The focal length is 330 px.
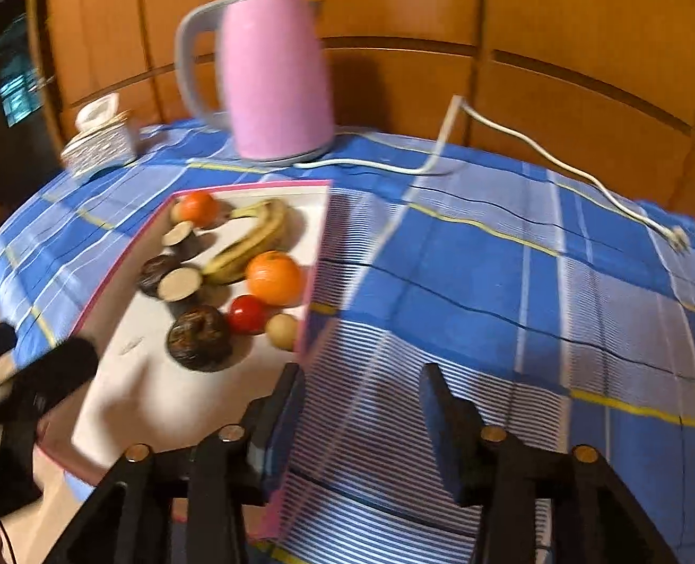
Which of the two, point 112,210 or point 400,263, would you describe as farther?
point 112,210

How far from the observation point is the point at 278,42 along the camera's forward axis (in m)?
0.296

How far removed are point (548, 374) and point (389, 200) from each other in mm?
226

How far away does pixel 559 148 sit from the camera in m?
0.392

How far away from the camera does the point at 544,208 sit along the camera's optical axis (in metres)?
0.326

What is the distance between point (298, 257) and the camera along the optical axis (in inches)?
10.66

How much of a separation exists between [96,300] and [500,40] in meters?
0.566

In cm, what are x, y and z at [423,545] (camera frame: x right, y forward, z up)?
(3.5, 11.8, -12.9)

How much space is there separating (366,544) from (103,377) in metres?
0.211

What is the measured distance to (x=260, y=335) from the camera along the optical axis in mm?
213

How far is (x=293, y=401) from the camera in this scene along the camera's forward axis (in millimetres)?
98

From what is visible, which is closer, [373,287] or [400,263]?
[373,287]

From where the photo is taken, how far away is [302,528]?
0.127 meters

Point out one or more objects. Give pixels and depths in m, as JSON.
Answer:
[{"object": "checked cloth", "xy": [528, 295], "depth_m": 0.240}]

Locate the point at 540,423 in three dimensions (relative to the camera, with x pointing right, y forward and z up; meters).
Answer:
(0.119, 0.162, -0.088)

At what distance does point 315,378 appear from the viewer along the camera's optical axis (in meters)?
0.193

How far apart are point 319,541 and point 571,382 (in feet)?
0.619

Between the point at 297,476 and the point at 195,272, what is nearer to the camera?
the point at 297,476
